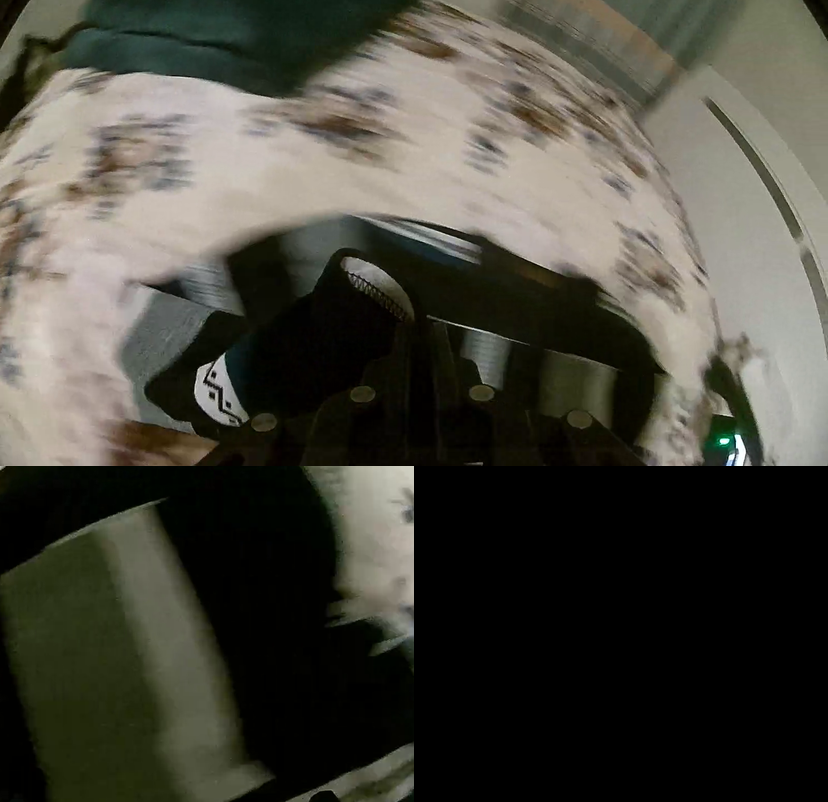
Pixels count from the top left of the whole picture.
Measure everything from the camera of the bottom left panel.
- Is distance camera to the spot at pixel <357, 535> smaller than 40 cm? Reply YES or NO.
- YES
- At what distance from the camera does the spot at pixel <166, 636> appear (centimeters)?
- 17.1 cm
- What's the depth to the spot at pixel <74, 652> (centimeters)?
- 16.7 cm
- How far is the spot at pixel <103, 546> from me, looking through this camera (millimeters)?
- 186 mm
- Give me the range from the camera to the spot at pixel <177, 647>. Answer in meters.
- 0.169 m
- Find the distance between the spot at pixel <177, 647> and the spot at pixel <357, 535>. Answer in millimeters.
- 134 mm
